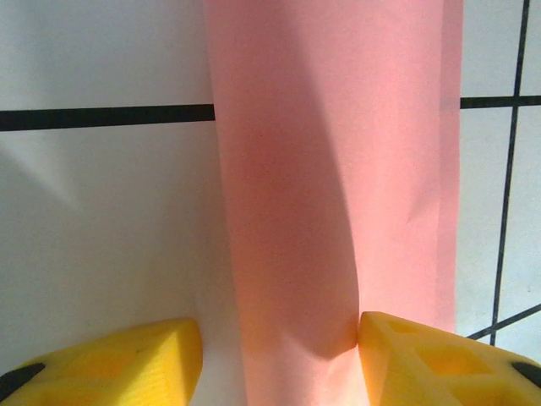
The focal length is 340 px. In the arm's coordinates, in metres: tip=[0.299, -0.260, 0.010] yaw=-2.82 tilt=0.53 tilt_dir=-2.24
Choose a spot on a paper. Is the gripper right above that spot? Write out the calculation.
Paper: pixel (330, 169)
Going straight down, the gripper lands at: (269, 321)
Offset right in the picture ≈ 0.019 m
Offset up in the picture ≈ 0.043 m
Picture right, in the arm's axes = (cos(yaw), sin(yaw)) = (cos(-2.82), sin(-2.82)) = (-0.949, -0.316)
Picture up, in the arm's axes = (-sin(yaw), cos(yaw)) = (0.316, -0.949)
Move = offset right × picture right + offset up × picture up = 0.019 × (-0.949, -0.316) + 0.043 × (0.316, -0.949) = (-0.004, -0.047) m
Target = tip + move = (0.299, -0.260) + (-0.004, -0.047) = (0.295, -0.307) m
Distance to move = √((-0.004)² + (-0.047)²) = 0.047 m
Lined up (within 0.02 m)? 0.047 ≥ 0.02, so no
